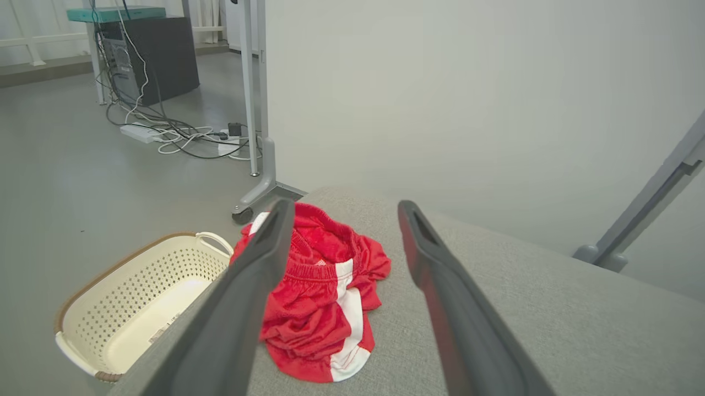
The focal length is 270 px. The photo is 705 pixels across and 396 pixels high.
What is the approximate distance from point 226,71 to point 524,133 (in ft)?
8.872

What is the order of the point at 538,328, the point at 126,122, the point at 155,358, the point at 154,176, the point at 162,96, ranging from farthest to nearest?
the point at 162,96
the point at 126,122
the point at 154,176
the point at 538,328
the point at 155,358

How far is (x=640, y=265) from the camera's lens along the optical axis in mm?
622

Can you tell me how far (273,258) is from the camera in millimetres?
78

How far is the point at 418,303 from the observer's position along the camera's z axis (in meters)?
0.313

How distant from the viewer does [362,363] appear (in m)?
0.251

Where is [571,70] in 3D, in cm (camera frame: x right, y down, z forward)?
(43.4, -23.7, 51.1)

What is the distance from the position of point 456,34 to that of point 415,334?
1.909 ft

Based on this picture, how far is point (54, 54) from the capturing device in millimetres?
1941

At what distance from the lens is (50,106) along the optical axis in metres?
1.614

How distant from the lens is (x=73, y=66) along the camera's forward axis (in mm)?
2067

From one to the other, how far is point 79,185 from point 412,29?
1324mm

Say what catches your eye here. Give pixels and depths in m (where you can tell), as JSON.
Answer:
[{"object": "small pale sticker", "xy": [160, 333]}, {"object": "tiny pale tag", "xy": [319, 263]}, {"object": "cream perforated plastic basket", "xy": [138, 274], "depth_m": 0.602}]

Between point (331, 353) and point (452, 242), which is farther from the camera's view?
point (452, 242)

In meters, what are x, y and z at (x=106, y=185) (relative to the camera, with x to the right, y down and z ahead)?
(-0.968, -0.021, 1.034)

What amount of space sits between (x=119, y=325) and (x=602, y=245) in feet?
3.731

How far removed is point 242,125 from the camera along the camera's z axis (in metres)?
1.443

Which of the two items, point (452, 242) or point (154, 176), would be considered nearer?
point (452, 242)
